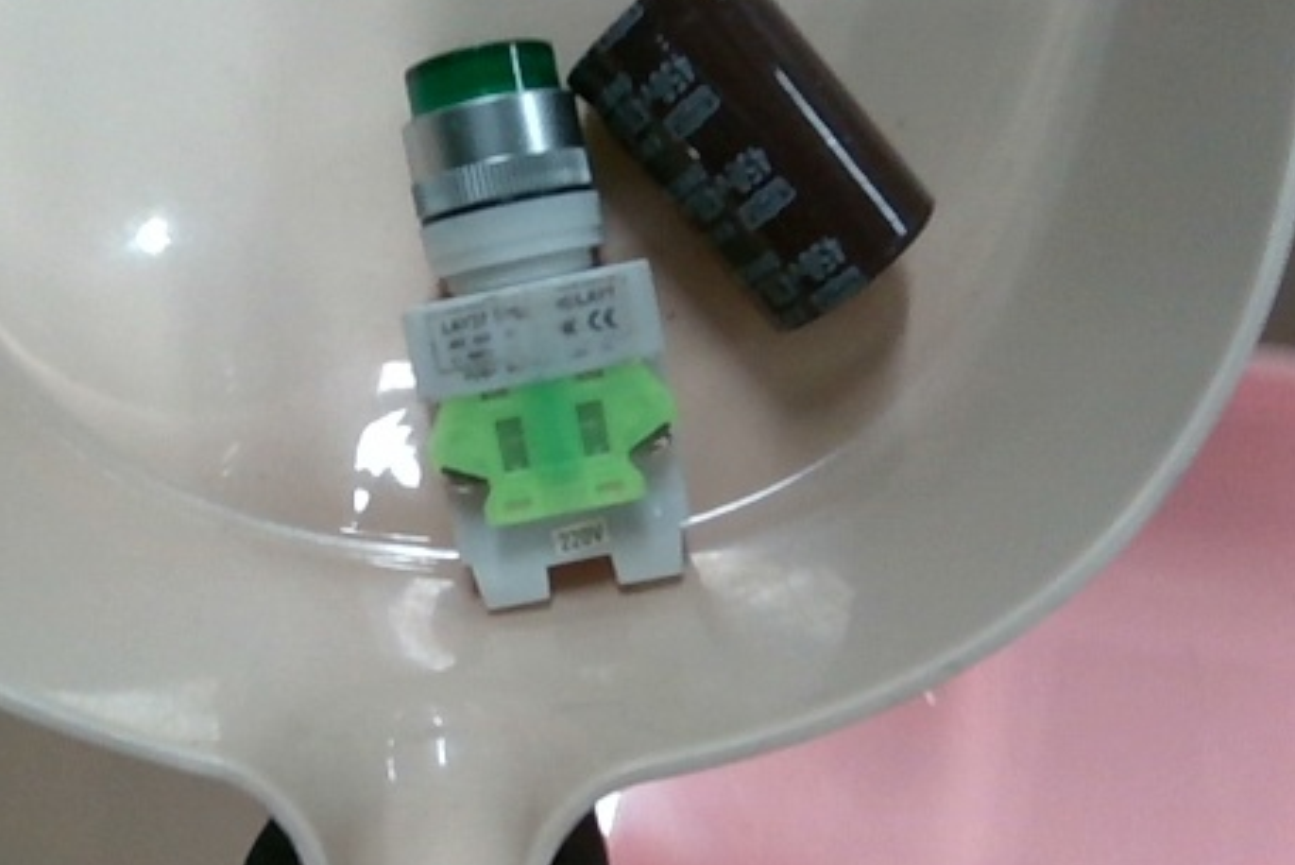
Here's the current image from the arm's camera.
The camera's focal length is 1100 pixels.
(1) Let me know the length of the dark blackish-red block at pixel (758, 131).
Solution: It comes to about 6.0 centimeters.
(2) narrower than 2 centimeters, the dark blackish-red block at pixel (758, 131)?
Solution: no
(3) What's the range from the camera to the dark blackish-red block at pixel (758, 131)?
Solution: The camera is 18.0 centimeters from the dark blackish-red block at pixel (758, 131).
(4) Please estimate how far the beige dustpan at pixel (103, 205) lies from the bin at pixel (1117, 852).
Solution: Roughly 38.0 centimeters in a straight line.
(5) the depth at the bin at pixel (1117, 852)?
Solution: Roughly 37.6 centimeters from the viewpoint.
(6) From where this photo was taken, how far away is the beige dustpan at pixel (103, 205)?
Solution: Estimated at 20.5 centimeters.
